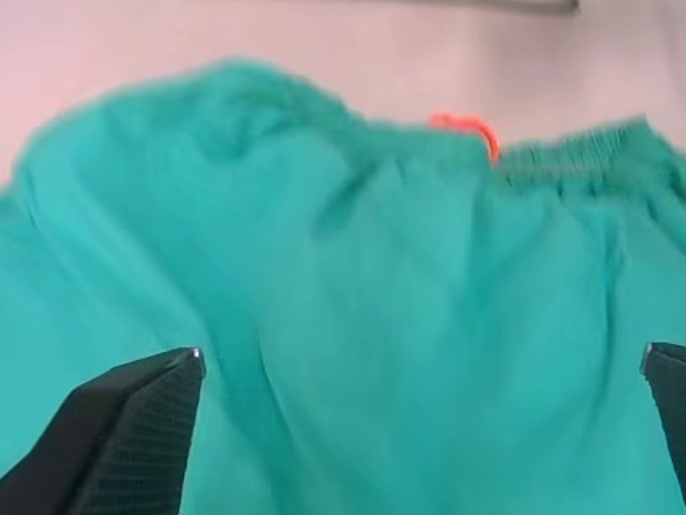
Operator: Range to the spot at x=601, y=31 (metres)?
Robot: 0.401
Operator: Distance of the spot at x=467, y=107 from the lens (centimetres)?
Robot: 36.4
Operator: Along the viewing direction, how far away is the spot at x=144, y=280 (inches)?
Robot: 10.1
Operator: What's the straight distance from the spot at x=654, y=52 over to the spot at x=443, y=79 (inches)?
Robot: 5.2
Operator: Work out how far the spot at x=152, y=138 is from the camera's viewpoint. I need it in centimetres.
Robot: 28.9
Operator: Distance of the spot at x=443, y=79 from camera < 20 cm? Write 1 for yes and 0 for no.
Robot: 0
